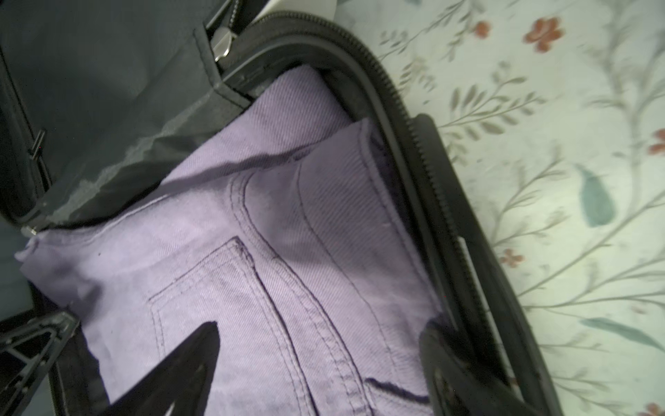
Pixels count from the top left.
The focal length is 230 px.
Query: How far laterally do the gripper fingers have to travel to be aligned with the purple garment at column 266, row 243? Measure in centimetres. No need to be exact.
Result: left 3
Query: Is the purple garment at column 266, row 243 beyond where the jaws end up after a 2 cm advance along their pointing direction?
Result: Yes.
